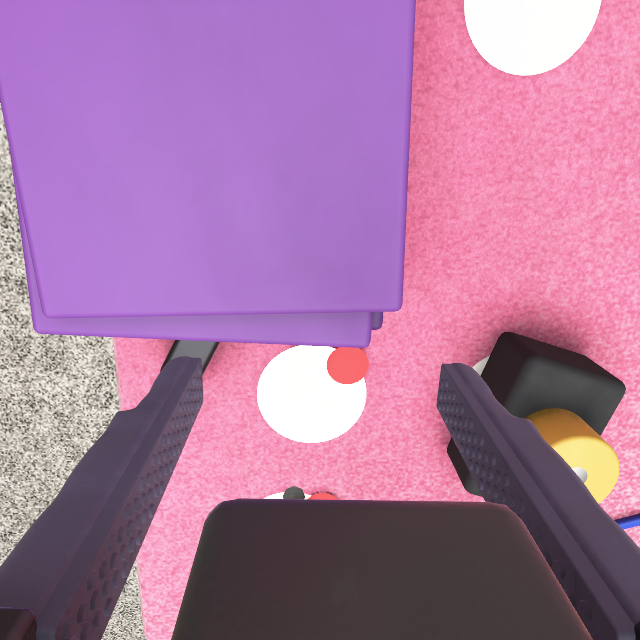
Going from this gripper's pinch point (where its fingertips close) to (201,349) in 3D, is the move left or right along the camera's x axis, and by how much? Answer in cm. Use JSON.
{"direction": "left", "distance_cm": 8.7}

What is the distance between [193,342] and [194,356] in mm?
11

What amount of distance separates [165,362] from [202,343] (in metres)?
0.032

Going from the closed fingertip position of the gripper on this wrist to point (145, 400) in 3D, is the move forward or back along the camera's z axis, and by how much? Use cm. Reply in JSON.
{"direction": "back", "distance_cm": 3.5}

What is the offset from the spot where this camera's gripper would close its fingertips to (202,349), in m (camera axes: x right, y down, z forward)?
(-0.086, 0.000, 0.186)

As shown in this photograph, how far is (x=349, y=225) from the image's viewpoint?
9.06 inches

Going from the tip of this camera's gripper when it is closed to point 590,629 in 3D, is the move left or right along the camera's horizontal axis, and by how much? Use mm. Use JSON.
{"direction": "right", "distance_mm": 43}

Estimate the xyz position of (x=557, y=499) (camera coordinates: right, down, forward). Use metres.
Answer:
(0.048, 0.036, 0.098)

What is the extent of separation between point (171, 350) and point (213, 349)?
3.1 centimetres

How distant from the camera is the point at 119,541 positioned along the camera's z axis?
3.60 inches

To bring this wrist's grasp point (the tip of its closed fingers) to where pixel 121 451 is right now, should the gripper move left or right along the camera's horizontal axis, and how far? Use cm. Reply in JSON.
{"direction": "left", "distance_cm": 4.5}

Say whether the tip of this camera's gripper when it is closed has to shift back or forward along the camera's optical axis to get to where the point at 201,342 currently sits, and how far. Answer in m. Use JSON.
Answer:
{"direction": "forward", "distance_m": 0.185}

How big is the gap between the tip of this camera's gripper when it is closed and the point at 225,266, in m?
0.094

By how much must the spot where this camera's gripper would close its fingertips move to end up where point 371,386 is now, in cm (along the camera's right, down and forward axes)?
(4.2, 3.3, 23.3)

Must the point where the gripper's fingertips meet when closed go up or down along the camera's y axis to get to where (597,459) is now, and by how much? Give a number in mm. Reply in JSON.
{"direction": "down", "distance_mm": 68}

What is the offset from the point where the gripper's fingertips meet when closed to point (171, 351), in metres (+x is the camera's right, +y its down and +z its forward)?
(-0.109, 0.002, 0.188)

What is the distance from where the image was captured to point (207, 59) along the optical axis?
0.676ft

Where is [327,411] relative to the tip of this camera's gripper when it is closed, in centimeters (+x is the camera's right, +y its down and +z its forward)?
(0.6, 5.5, 23.8)

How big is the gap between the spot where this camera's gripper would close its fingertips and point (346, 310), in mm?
82

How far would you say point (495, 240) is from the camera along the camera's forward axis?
366mm
